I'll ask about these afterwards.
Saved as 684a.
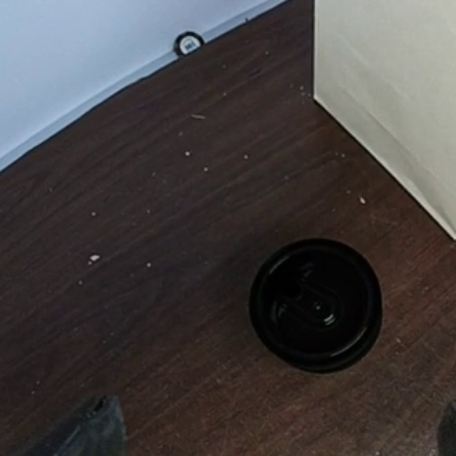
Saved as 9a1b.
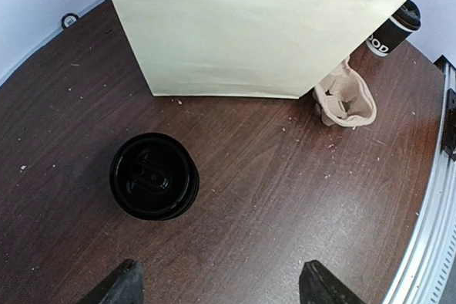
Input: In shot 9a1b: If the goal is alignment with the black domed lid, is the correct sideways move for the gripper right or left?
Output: left
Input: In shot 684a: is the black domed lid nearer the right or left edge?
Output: right
